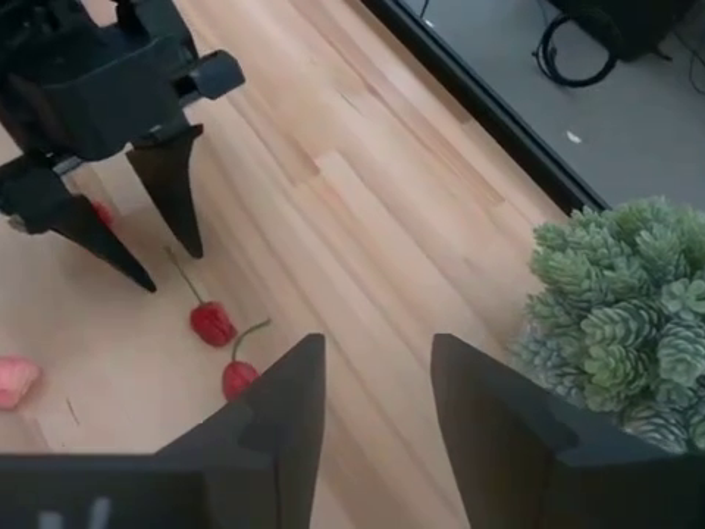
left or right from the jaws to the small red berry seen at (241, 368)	left
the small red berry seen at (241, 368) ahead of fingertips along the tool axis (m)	0.128
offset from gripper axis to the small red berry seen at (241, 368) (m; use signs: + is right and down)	-0.065, 0.086
